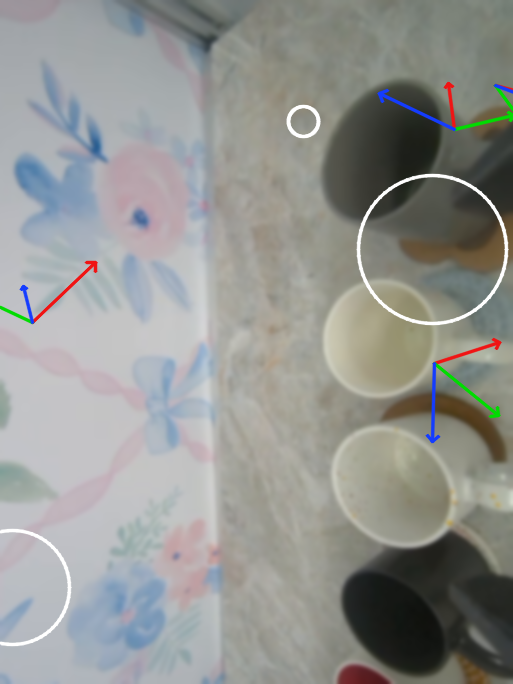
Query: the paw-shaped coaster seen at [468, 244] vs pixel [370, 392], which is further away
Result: paw-shaped coaster seen at [468, 244]
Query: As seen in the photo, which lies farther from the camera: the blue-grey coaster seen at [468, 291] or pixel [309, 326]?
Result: pixel [309, 326]
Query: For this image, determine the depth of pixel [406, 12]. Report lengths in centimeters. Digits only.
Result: 37.6
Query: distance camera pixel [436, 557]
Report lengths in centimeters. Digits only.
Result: 29.0
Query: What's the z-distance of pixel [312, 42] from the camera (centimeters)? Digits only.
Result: 44.5
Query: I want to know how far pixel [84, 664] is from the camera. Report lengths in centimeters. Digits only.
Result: 46.0
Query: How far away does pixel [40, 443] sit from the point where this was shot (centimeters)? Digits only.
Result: 44.5
